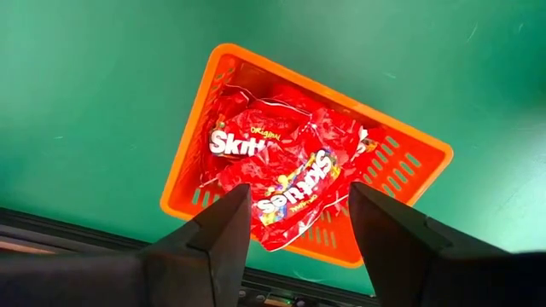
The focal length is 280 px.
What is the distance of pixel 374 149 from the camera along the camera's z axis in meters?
0.205

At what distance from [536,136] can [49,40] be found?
0.375 m

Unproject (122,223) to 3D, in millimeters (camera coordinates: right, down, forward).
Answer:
(-135, 63, 251)

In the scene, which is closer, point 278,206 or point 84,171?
point 278,206

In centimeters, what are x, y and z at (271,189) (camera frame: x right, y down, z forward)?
(0.0, 2.3, 17.4)

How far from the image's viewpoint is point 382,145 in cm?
20.4

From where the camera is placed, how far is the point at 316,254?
19.7cm

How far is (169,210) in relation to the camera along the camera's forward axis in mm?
177

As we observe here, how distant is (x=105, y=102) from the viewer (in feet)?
0.655

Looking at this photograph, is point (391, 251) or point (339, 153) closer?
point (391, 251)

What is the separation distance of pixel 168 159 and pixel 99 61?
8.3 centimetres

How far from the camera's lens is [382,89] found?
8.09 inches

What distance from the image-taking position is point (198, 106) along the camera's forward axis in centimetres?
14.6

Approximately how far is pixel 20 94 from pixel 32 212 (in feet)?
0.359

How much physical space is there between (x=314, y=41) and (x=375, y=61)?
0.047 metres

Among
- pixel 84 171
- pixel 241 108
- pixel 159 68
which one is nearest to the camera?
pixel 241 108

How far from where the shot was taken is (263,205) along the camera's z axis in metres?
0.177
